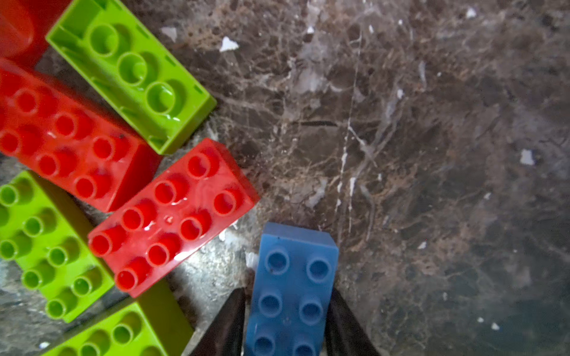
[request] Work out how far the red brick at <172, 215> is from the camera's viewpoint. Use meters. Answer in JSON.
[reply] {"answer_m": 0.082}
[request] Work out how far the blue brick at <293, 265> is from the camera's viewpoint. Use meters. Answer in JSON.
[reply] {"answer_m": 0.081}
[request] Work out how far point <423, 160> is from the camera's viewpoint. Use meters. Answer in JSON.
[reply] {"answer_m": 0.095}
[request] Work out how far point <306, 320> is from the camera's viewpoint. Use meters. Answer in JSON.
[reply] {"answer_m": 0.079}
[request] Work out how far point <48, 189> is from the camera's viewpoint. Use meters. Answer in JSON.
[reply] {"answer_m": 0.095}
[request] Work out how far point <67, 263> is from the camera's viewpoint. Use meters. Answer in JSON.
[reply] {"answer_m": 0.090}
